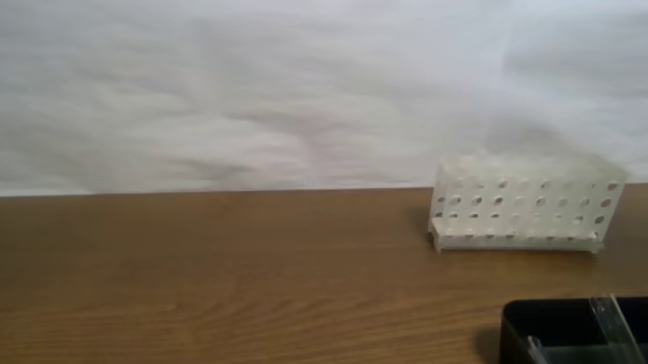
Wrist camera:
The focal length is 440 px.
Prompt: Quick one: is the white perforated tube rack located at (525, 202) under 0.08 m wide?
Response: No

